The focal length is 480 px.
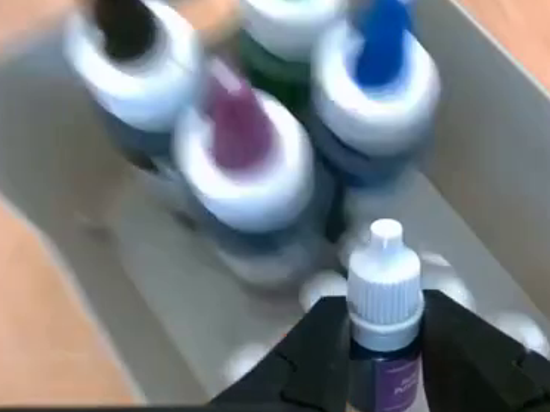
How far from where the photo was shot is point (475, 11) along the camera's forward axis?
236mm

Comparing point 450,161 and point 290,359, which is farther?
point 450,161

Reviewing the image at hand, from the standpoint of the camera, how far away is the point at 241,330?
0.188 m

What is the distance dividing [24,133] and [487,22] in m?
0.210

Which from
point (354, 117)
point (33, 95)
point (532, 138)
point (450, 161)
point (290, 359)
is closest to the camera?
point (290, 359)

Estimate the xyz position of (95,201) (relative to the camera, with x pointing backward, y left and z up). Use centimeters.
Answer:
(-20.6, 7.2, 0.1)

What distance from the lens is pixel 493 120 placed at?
0.152m

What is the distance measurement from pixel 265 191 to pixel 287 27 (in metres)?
0.041

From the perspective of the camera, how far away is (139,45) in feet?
0.376

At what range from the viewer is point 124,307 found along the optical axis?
184 mm

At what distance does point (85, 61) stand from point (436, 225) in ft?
0.468

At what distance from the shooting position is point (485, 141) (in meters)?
0.161

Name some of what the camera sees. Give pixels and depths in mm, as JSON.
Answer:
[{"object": "small dropper bottle", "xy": [382, 327], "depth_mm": 88}]

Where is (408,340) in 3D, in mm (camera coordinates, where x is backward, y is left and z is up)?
(-90, -26, -26)

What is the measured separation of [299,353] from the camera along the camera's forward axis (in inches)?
2.87

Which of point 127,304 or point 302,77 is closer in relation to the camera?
point 302,77

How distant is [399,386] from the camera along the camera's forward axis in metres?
0.094

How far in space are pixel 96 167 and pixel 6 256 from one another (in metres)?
0.053
